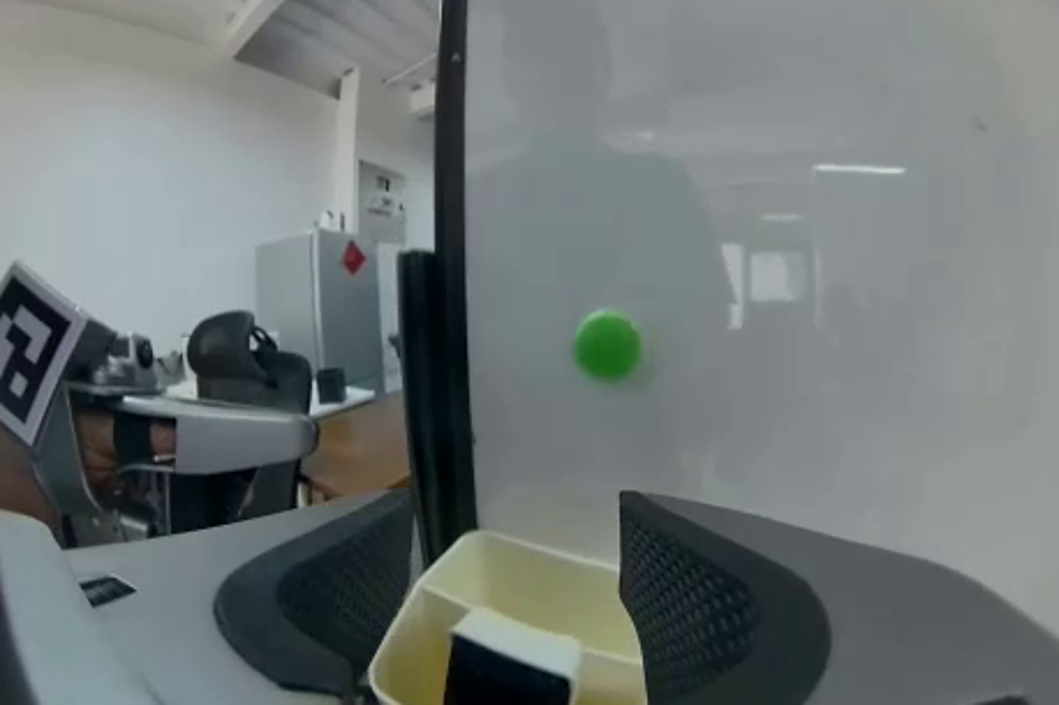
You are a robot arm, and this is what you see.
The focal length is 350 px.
What is the depth value of the green magnet? Report lengths in centimeters.
Around 17.4 centimeters.
Looking at the picture, what's the actual width of the green magnet? Report lengths in centimeters.
Around 3.4 centimeters.
